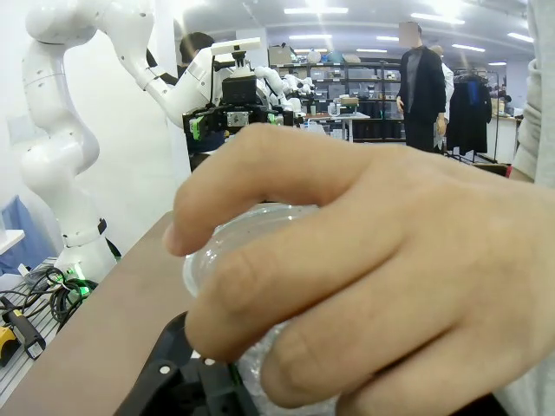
Point [502, 41] — depth? Reply in plain English. Point [502, 41] lies at roughly 4.17 m from the camera.
Tell me whether point [320, 55] is closer to the camera than point [226, 107]. no
Of point [233, 111] and point [32, 144], which lies nearer to the camera? Reply in plain English. In the comparison between point [233, 111] and point [32, 144], the closer to the camera is point [233, 111].
Checking: how far is point [512, 47] from my camera right now? Reply in plain English. Point [512, 47] is at a depth of 4.23 m.
distance camera point [146, 217]
Reply in plain English. The camera is separated from point [146, 217] by 1.96 m.
I'd like to know the distance between point [233, 111] and point [512, 47]. Reply in plain English. Straight-line distance, point [233, 111] to point [512, 47]: 6.93 m.
